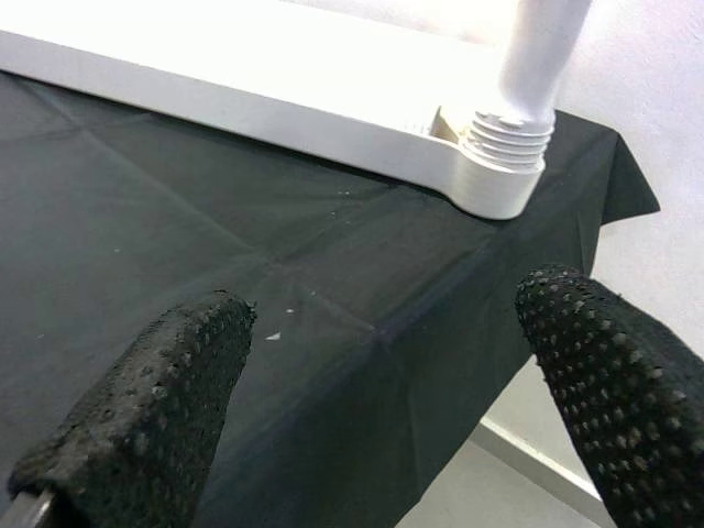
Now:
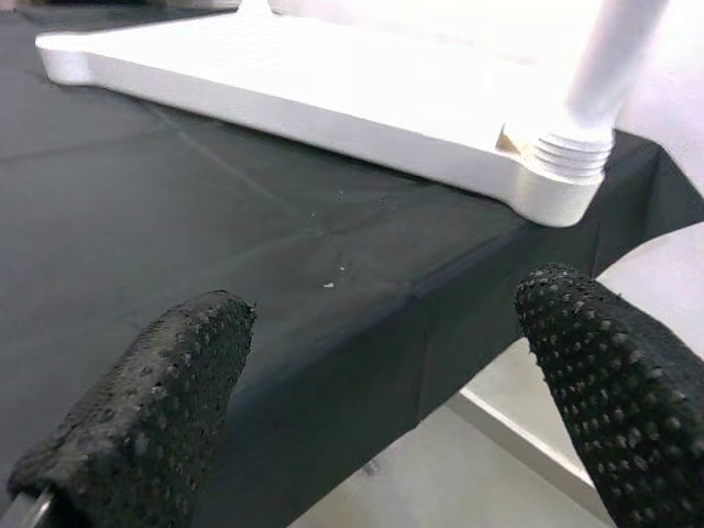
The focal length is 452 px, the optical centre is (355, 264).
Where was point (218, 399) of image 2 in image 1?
on the gripper
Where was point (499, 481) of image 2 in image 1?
[469, 475]
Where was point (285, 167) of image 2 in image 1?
[214, 170]
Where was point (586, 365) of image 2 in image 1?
on the gripper
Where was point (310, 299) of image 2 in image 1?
hidden
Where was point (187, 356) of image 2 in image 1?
on the gripper
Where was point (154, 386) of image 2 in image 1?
on the gripper
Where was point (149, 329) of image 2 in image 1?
on the gripper
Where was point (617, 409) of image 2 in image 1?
on the gripper
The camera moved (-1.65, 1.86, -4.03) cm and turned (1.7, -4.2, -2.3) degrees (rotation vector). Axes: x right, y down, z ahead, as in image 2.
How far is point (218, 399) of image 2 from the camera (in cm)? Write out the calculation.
Same point in image 1: it moves with the camera, so can't triangulate
Estimated depth ≈ 8.1 cm
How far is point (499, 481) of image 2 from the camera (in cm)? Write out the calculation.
Same point in image 1: (469, 475)
Lens distortion: small
With the camera's turn undone = (469, 475) rotated by (-1.7, 4.2, 2.3) degrees = (498, 502)
Disparity in y = 502 - 481 = 21 px
Pixels from centre = 502 - 264 = 238 px
Depth = (focal length · move down - pixels from centre · move ahead) / disparity = (452 · 1.86 - 238 · (-4.03)) / 21 = (840.72 - (-959.14)) / 21 = 1799.86 / 21 = 85.7 cm
